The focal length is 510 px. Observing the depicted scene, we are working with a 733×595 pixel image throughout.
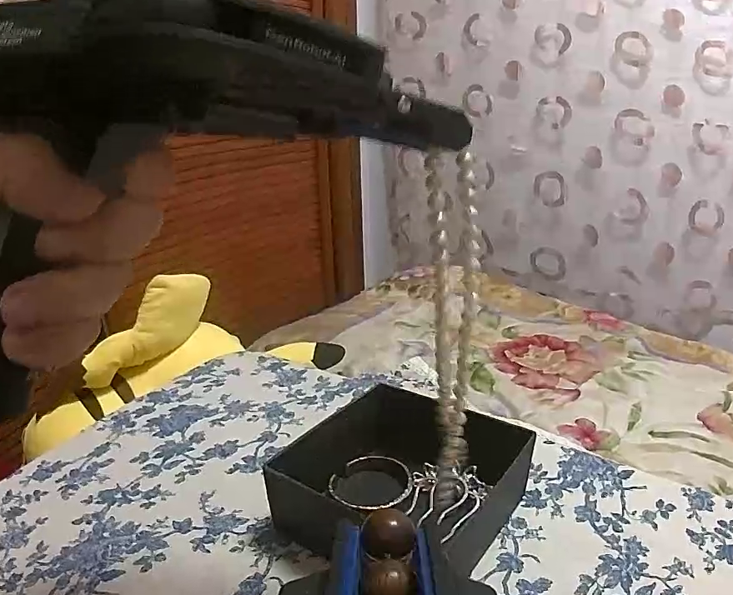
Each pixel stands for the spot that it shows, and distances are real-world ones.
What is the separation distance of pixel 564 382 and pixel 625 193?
1164mm

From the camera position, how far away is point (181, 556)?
0.294 metres

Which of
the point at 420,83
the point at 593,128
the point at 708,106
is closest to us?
the point at 708,106

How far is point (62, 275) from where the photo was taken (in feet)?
0.451

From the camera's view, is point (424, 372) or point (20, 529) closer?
point (20, 529)

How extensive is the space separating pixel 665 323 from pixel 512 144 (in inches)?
38.43

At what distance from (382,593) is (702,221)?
2.080 meters

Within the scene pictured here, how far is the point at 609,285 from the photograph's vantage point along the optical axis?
1977 millimetres

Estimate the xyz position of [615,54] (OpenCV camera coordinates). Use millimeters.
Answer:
(934, -1016, 1699)

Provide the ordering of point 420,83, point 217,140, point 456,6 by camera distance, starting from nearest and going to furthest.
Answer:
1. point 217,140
2. point 456,6
3. point 420,83

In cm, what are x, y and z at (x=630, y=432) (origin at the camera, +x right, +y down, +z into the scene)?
(50.8, 23.8, 86.6)

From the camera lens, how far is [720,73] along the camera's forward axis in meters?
1.477

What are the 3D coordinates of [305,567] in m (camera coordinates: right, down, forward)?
(-0.040, 0.165, 0.285)

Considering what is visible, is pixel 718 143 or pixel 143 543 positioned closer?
pixel 143 543

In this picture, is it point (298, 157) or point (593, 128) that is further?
point (593, 128)

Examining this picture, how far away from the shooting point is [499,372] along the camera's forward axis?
3.574 feet

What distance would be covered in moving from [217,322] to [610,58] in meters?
1.733

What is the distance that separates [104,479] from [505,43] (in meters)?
2.136

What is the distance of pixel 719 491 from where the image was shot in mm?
675

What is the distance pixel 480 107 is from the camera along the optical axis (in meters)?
2.076

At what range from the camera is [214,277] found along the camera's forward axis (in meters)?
1.157

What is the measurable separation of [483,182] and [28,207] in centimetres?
218.2

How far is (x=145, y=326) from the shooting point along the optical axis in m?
0.710
